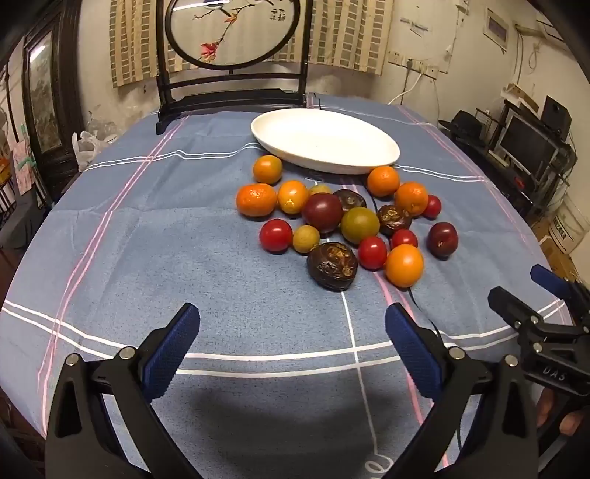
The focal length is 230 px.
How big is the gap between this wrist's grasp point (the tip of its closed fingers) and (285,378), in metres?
0.061

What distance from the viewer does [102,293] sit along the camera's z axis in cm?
16.1

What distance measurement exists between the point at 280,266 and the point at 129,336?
0.150 meters

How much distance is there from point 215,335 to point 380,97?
1.354m

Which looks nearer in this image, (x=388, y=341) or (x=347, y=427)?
(x=347, y=427)

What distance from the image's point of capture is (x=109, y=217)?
0.225 metres

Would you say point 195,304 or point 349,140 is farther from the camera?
point 349,140

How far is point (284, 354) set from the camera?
14.9cm

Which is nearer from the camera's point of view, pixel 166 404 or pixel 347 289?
pixel 166 404

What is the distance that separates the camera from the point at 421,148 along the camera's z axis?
1.397 feet

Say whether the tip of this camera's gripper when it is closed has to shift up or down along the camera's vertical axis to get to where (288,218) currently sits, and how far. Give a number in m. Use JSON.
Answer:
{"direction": "up", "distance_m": 0.061}

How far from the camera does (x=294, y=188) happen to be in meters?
0.234

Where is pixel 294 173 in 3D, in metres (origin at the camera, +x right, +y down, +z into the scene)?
(0.004, -0.096, 0.303)

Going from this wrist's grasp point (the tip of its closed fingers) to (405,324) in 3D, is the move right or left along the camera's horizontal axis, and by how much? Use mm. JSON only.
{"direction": "right", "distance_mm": 50}

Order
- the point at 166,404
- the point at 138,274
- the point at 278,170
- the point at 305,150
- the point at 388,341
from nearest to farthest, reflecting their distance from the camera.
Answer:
the point at 166,404
the point at 388,341
the point at 138,274
the point at 278,170
the point at 305,150

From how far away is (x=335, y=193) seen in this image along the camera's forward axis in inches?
9.90

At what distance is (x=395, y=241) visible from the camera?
0.210 metres

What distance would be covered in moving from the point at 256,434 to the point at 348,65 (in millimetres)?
1184

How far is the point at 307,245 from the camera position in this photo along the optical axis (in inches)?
8.00

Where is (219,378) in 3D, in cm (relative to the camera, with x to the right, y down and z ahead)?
(-5.0, 9.5, 13.2)

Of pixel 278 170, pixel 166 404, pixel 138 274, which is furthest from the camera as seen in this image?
pixel 278 170

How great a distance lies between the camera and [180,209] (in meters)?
0.241

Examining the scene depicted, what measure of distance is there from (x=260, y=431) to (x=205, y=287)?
123 millimetres

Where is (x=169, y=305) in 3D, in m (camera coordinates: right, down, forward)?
(-0.102, 0.053, 0.166)

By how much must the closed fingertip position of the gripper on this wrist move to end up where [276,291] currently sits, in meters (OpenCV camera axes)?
(-0.012, 0.006, 0.053)

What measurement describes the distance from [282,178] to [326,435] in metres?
0.282

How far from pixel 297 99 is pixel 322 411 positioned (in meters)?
0.572
